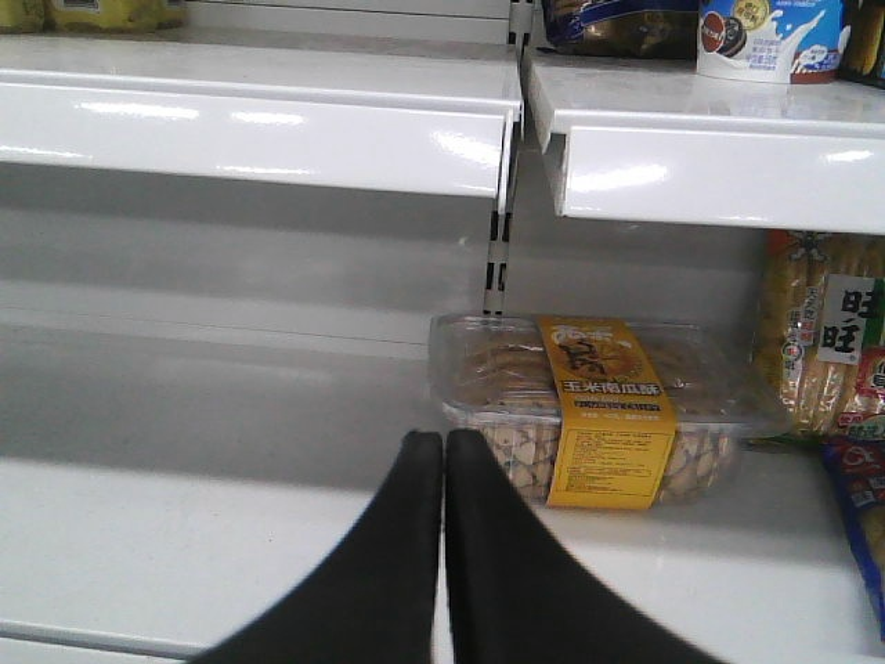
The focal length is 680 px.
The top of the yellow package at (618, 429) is 95 millimetres above the shelf.
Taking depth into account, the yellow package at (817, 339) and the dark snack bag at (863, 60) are 269 millimetres apart.
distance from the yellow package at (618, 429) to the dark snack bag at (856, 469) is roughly 204 millimetres
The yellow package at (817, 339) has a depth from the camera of 545 millimetres.
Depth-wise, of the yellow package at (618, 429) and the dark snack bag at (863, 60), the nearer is the dark snack bag.
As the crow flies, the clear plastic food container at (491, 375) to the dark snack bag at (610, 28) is 243 millimetres.
